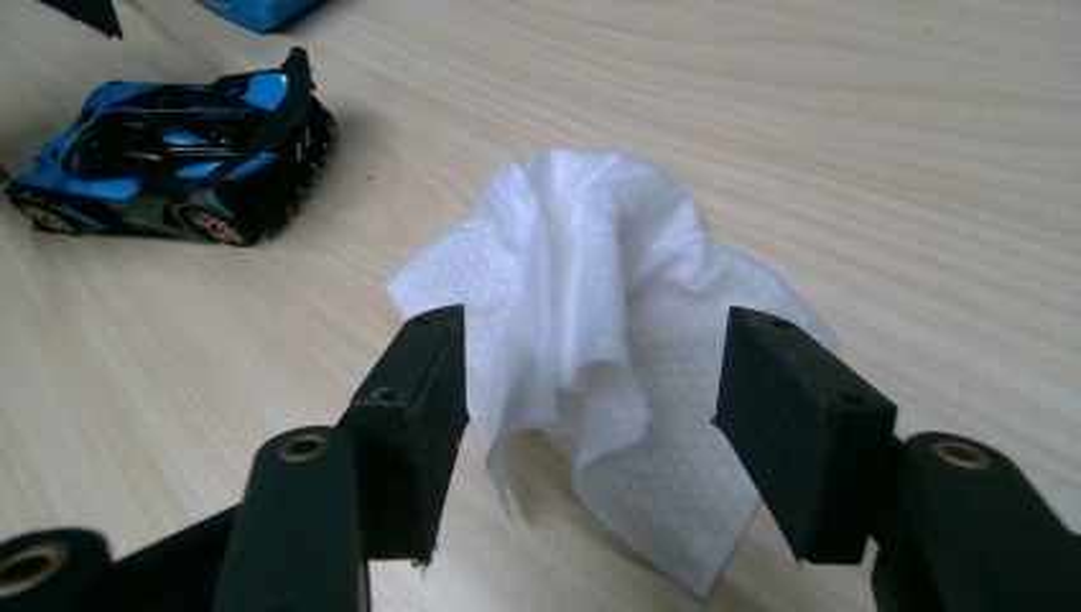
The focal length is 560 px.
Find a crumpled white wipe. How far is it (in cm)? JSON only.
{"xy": [613, 335], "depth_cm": 11.5}
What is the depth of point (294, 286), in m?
0.185
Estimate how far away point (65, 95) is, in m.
0.301
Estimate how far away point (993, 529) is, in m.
0.055
